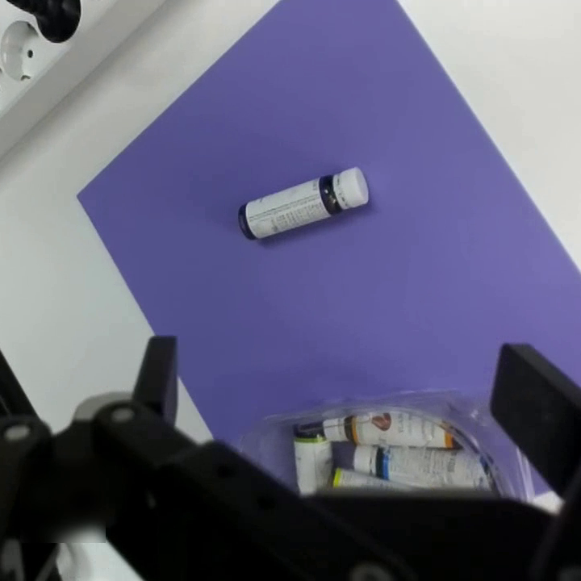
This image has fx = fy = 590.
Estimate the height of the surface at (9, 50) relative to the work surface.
0.036 m

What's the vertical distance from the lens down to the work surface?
0.367 m

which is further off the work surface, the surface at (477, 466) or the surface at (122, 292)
the surface at (477, 466)

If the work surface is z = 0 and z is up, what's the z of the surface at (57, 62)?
0.039 m

